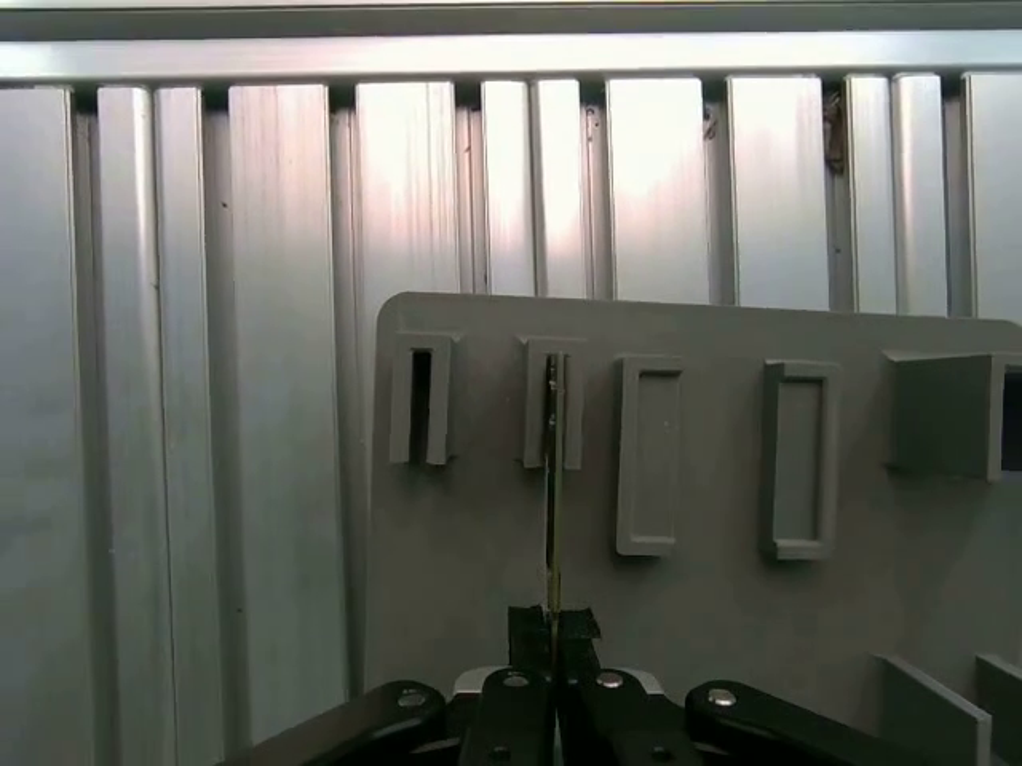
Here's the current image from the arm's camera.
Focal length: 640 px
In the real world, the longest dimension of the grey holder block seen at <800, 390> is about 2.3 in.
